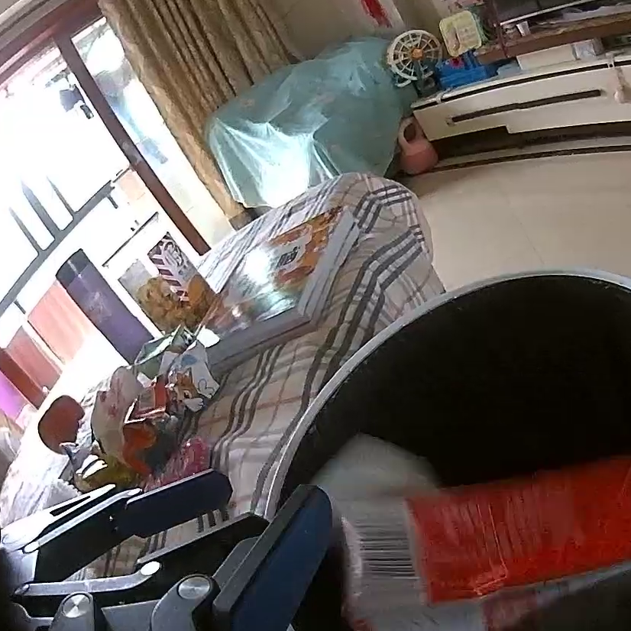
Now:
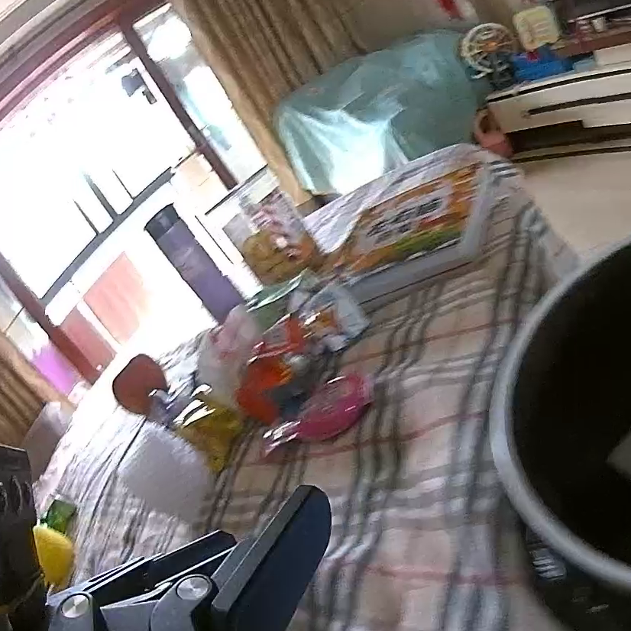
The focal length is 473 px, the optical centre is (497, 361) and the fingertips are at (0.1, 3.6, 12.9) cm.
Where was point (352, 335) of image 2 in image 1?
[207, 397]
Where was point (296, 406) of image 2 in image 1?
[162, 466]
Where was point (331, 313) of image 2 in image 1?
[189, 377]
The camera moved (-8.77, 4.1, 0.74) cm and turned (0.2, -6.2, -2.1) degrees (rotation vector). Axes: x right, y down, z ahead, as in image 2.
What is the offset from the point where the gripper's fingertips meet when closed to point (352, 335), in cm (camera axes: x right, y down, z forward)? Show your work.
Same point in image 1: (207, 397)
Lens distortion: too large to triangulate
Depth ~ 34.3 cm
Right of the camera ~ -10.9 cm
Down from the camera ~ -1.9 cm
From the fingertips = (right, down, depth) - fingertips = (-10.9, -1.9, 34.3) - (0.1, 3.6, 12.9) = (-11.0, -5.5, 21.4) cm
Between the fingers? no
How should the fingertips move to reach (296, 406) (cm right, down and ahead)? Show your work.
Same point in image 1: (162, 466)
Lens distortion: too large to triangulate
Depth ~ 31.7 cm
Right of the camera ~ -14.5 cm
Down from the camera ~ 3.3 cm
From the fingertips = (right, down, depth) - fingertips = (-14.5, 3.3, 31.7) - (0.1, 3.6, 12.9) = (-14.6, -0.3, 18.8) cm
Between the fingers? no
